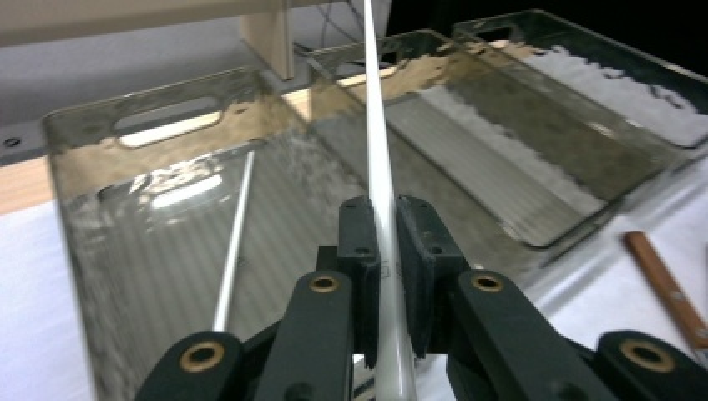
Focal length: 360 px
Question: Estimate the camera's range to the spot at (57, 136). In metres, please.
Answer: Around 0.254m.

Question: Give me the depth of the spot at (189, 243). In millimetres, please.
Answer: Close to 269mm.

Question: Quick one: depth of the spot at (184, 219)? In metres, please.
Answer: 0.284m, roughly.

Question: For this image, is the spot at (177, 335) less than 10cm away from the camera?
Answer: Nope

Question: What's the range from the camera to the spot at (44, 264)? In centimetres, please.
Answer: Somewhere near 25.0cm.

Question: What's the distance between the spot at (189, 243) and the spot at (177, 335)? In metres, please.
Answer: 0.071m

